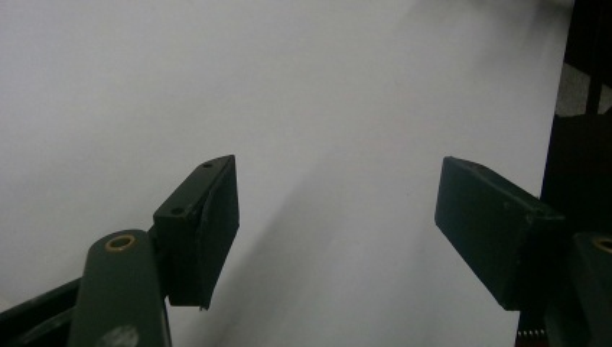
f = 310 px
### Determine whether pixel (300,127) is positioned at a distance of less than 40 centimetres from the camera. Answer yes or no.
yes

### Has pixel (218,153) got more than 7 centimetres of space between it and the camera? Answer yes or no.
yes

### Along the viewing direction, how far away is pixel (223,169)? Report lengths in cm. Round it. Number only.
9

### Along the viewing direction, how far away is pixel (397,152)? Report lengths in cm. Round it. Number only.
18

